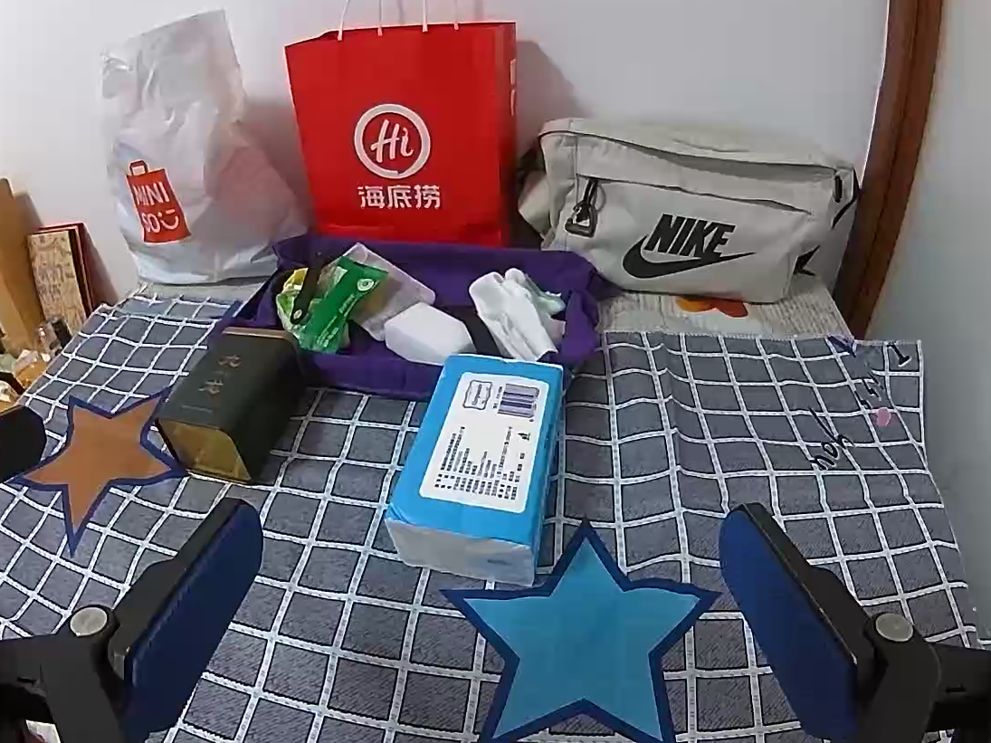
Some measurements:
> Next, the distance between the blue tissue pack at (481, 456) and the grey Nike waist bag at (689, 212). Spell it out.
Thirty-five centimetres
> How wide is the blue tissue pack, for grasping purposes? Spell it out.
Nine centimetres
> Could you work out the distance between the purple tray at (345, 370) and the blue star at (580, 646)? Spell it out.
Twenty-nine centimetres
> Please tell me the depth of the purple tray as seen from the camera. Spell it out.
Forty-six centimetres
